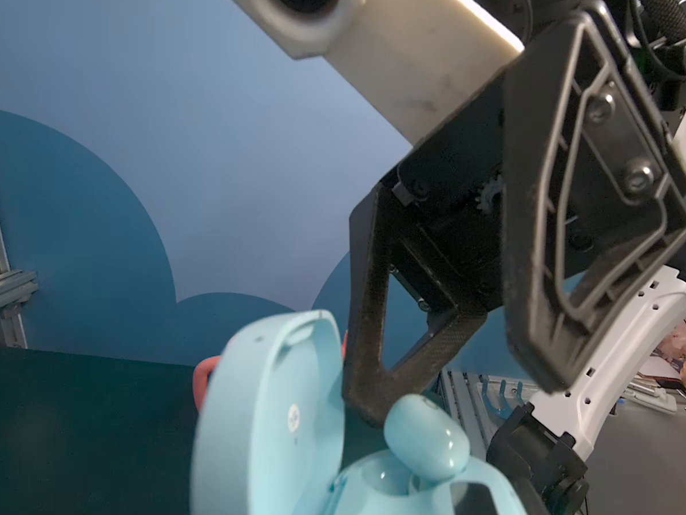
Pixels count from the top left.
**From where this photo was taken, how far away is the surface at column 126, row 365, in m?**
Approximately 0.616 metres.

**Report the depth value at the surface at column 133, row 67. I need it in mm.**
Approximately 543 millimetres.

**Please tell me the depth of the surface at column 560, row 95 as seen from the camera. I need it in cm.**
Approximately 8.8 centimetres.

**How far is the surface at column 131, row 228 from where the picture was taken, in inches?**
Approximately 23.8 inches.

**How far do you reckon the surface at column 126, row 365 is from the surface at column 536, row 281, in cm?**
Approximately 65.4 centimetres.

